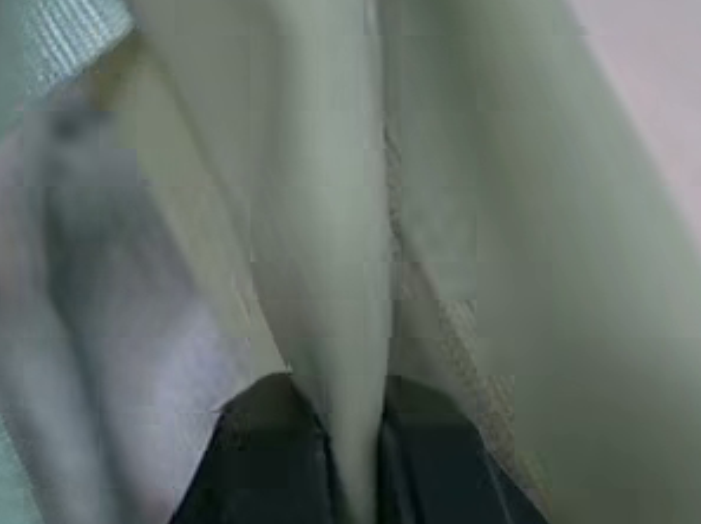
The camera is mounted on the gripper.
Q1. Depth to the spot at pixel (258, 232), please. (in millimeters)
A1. Maybe 82 mm.

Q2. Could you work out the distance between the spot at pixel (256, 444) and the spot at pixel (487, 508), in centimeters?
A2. I'd say 1.8 cm.

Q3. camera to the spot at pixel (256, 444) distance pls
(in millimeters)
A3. Estimated at 73 mm.

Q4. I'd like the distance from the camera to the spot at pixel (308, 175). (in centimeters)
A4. 8.0 cm, roughly.

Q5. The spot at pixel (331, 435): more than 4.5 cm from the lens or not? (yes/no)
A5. yes

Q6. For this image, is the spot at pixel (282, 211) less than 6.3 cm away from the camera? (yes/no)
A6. no

